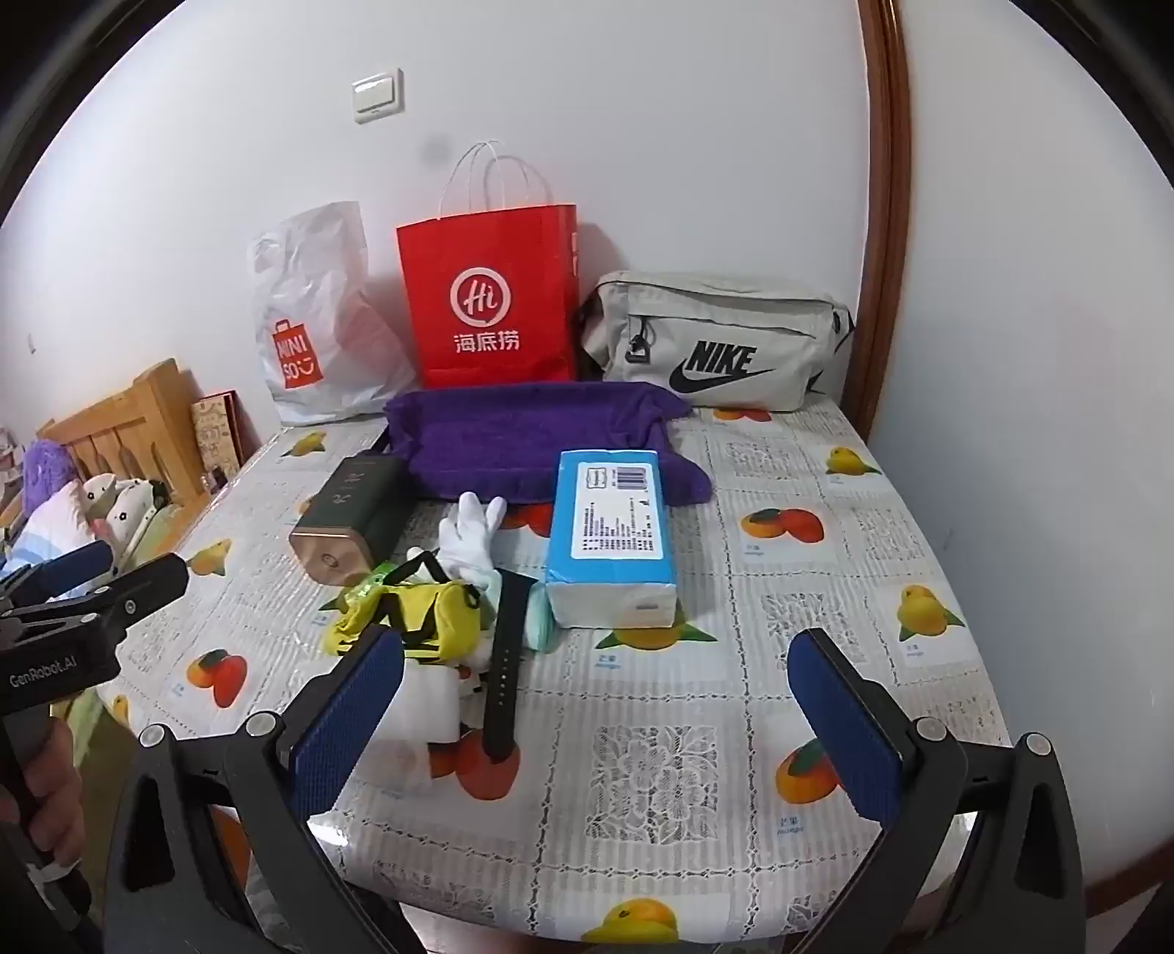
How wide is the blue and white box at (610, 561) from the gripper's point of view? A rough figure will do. ~9 centimetres
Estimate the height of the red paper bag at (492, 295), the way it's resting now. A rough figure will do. ~26 centimetres
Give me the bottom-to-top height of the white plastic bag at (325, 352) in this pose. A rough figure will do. ~31 centimetres
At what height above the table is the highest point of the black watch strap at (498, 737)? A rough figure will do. ~3 centimetres
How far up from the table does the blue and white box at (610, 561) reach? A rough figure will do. ~6 centimetres
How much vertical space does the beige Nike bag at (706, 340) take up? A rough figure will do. ~16 centimetres
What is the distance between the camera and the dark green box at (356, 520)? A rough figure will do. ~34 centimetres
